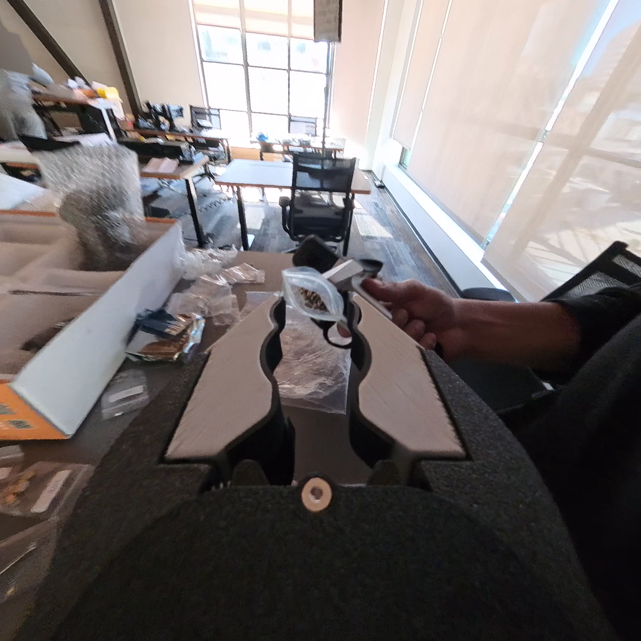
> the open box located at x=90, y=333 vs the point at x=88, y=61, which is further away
the point at x=88, y=61
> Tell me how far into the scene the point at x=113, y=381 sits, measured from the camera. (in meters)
0.30 metres
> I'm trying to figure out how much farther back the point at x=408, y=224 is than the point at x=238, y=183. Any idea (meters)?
1.67 metres
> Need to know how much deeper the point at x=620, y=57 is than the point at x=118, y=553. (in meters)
1.24 metres
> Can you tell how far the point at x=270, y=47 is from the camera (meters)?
4.53 metres
